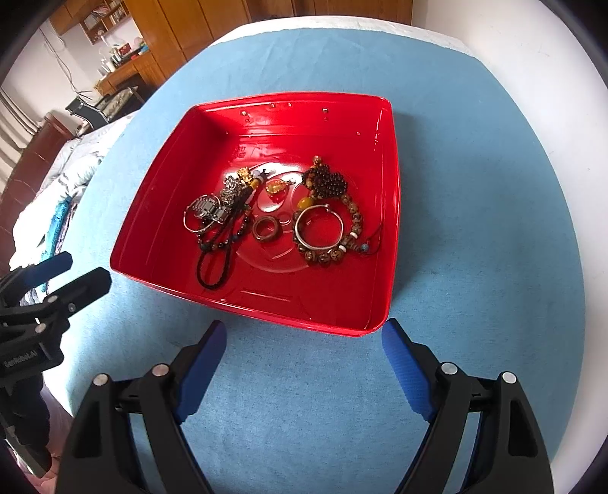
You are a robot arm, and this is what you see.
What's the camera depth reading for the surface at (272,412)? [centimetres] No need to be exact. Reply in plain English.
Maybe 17 cm.

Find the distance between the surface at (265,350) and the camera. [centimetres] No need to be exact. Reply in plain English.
Estimated at 19 cm.

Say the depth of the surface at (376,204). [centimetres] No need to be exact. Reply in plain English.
The surface at (376,204) sits about 22 cm away.

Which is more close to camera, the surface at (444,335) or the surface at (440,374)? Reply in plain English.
The nearer one is the surface at (440,374).

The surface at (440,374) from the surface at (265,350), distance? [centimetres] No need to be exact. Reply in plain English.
Estimated: 15 cm.

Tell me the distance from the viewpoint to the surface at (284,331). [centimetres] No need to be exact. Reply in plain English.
The depth is 19 cm.

